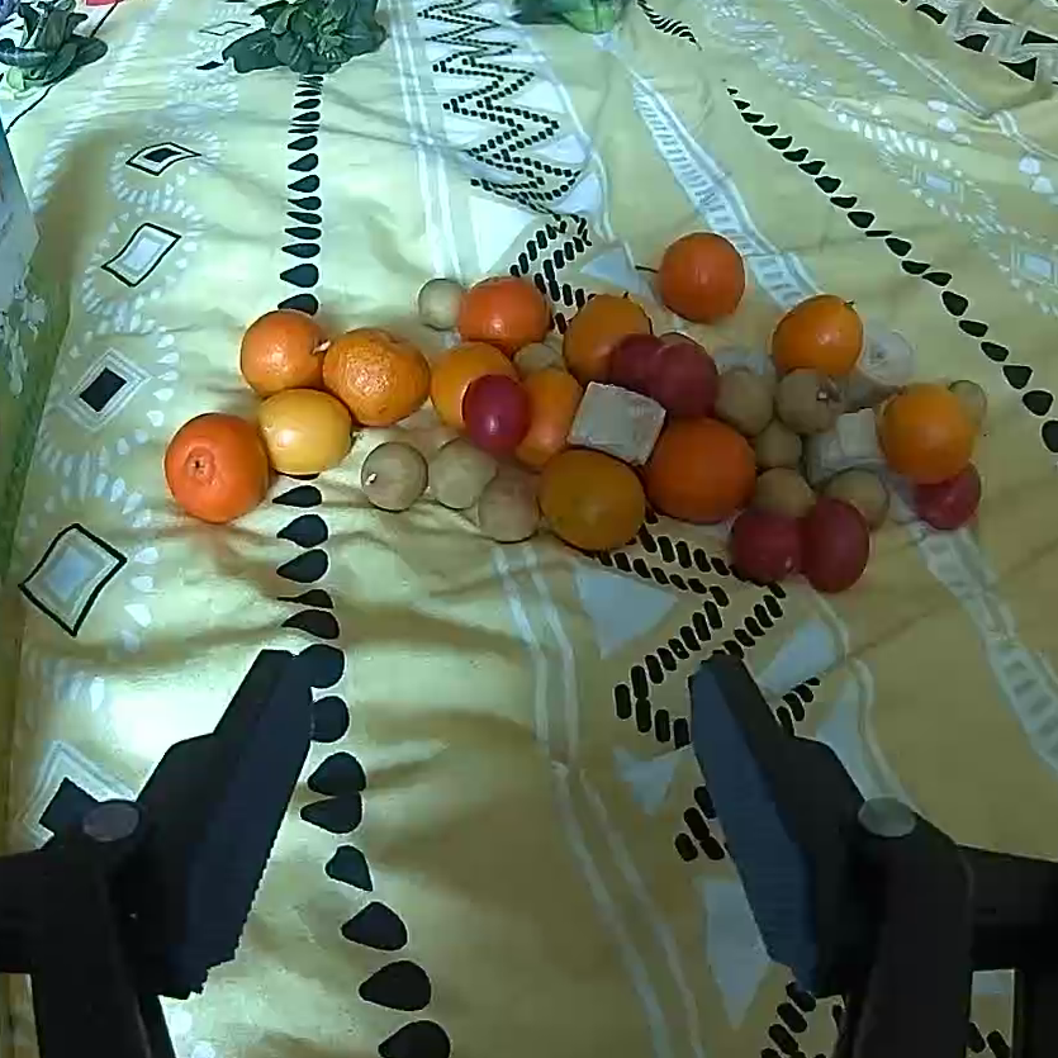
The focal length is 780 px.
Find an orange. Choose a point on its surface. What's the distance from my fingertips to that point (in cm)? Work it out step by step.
Where the fingertips would meet: pixel (509, 674), depth ≈ 13.1 cm
Orange: pixel (374, 373), depth ≈ 29.7 cm
Forward = object depth − fingertip depth = 29.7 − 13.1 = 16.6 cm
Right of the fingertips ≈ -5.2 cm
Down from the fingertips ≈ -7.2 cm
Straight-line distance = √(forward² + right² + down²) = √(16.6² + (-5.2)² + (-7.2)²) = 18.8 cm
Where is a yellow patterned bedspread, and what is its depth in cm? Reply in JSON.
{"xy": [501, 1019], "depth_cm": 16.8}
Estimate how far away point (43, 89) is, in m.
0.553
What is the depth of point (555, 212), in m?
0.385
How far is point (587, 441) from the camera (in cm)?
27.4
